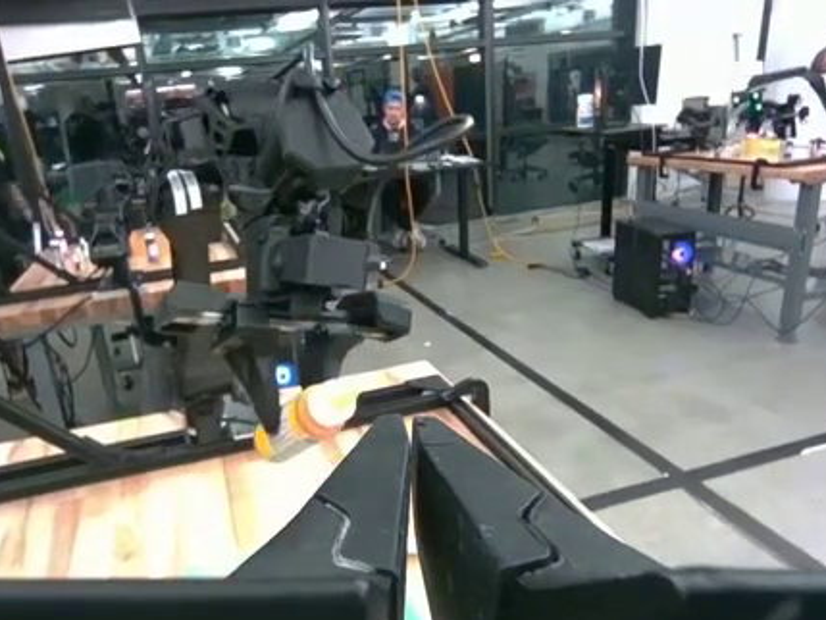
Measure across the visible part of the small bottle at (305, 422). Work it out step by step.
True span ≈ 3.8 cm
Edges: (294, 399), (317, 444)
Span in the image = √((317 − 294)² + (444 − 399)²) = 51 px
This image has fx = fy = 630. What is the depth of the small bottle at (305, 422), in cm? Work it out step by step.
Depth = focal length × true span / span in the image = 630 × 3.8 / 51 = 46.9 cm
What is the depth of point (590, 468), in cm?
226.2
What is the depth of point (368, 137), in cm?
41.6
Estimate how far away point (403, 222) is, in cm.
510.9
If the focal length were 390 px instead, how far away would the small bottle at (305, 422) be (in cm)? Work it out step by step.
Depth = focal length × true span / span in the image = 390 × 3.8 / 51 = 29.1 cm
